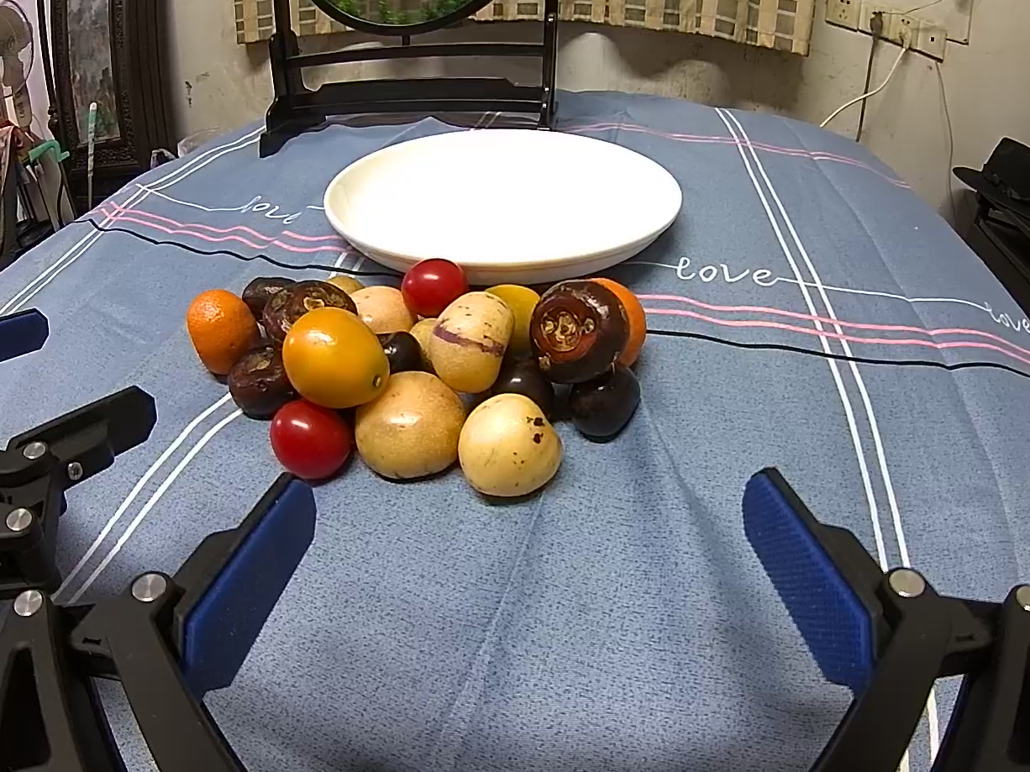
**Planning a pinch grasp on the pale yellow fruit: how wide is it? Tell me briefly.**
Best guess: 0.036 meters.

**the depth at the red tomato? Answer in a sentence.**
It's 0.181 meters away.

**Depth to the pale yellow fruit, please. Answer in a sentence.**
It's about 0.172 meters away.

